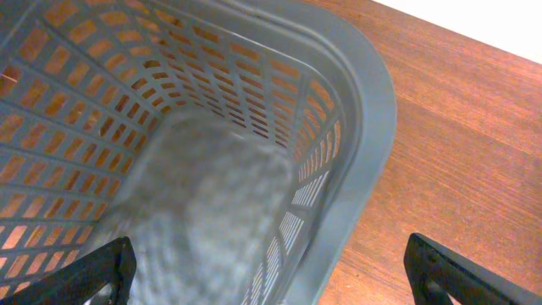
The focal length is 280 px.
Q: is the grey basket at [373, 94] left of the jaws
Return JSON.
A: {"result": false}
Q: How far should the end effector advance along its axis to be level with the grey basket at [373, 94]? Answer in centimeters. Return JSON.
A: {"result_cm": 7.3}
